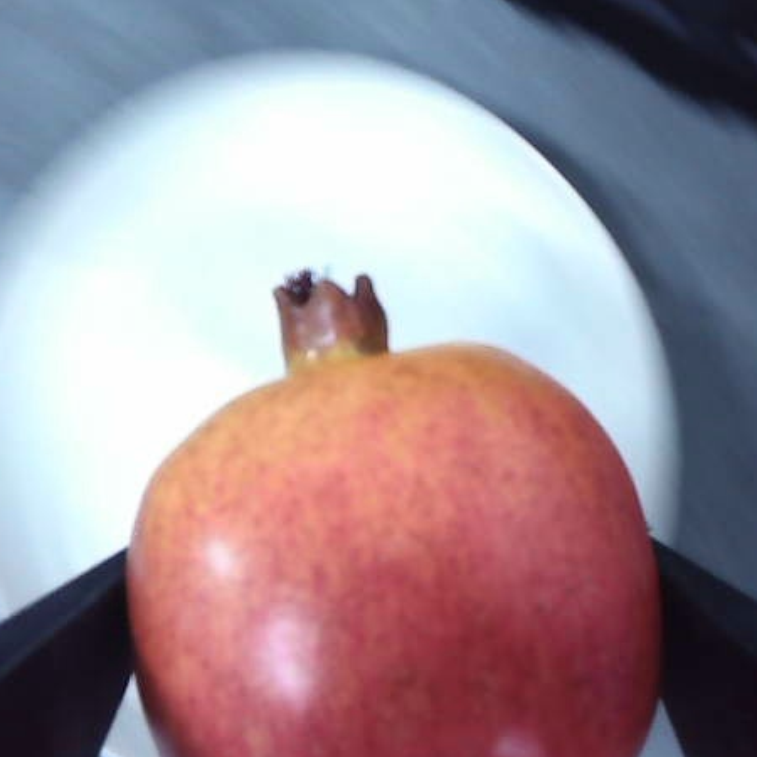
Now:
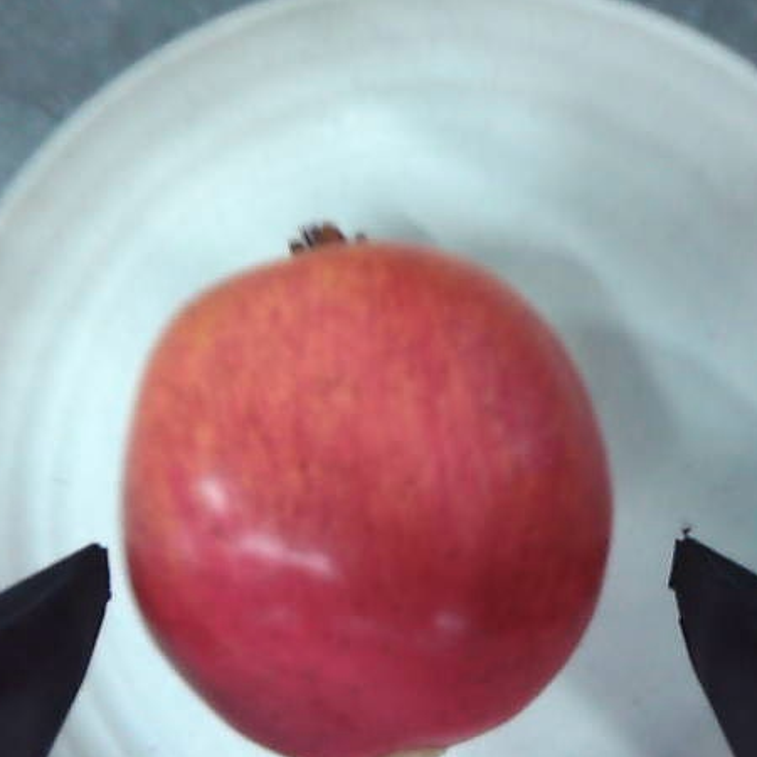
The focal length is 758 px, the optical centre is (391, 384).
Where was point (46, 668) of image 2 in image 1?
on the gripper
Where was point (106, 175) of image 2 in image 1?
[83, 234]
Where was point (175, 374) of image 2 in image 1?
moved
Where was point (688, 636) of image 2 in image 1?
on the gripper
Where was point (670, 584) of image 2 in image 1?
on the gripper
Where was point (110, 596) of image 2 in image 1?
on the gripper
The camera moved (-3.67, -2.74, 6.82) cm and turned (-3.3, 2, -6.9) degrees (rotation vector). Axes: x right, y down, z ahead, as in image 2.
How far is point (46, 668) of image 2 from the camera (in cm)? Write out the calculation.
Match in image 1: it moves with the camera, so can't triangulate
Depth by eye ≈ 9.6 cm
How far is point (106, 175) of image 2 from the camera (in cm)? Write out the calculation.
Match in image 1: (83, 234)
Lens distortion: small
Corrected for the turn = (83, 234) rotated by (3.3, -2, 6.9) degrees = (71, 147)
Shift in x = 71 - 106 = -35 px
Pixels from centre = 71 - 391 = -320 px
Depth = (focal length · move right - pixels from centre · move ahead) / shift = (758 · (-3.67) - (-320) · 6.82) / (-35) = (-2781.86 - (-2182.4)) / (-35) = -599.46 / (-35) = 17.1 cm
